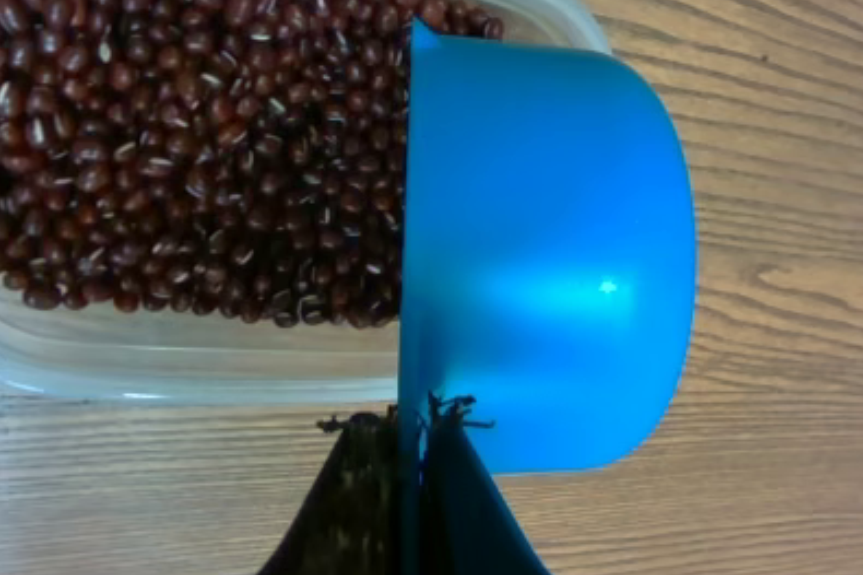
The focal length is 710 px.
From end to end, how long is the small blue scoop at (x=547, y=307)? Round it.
7 cm
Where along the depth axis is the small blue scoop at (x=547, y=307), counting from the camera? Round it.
10 cm
